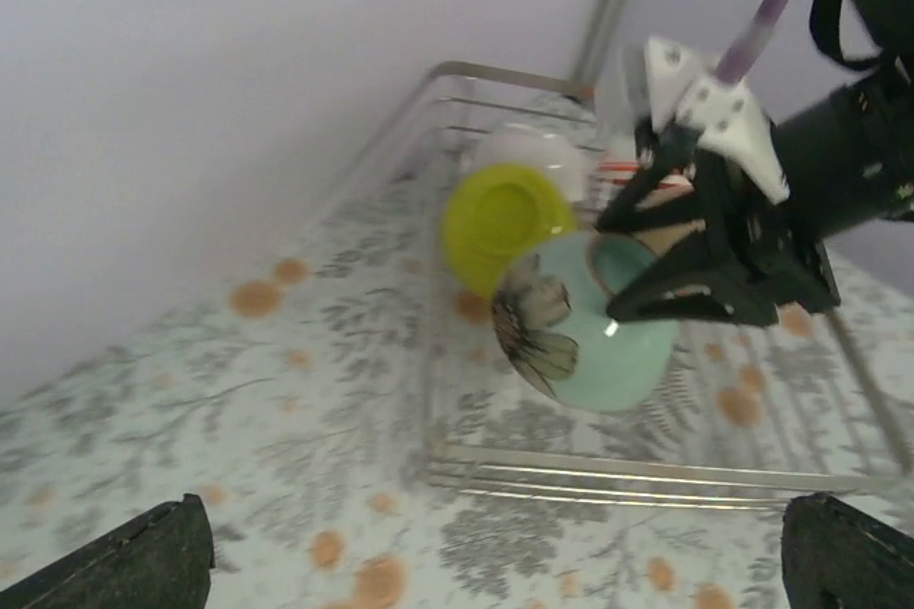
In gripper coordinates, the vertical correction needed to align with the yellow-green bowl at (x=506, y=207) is 5.2 cm down.
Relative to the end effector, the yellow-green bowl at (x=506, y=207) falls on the right.
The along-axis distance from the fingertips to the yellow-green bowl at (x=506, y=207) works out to 37.6 cm.
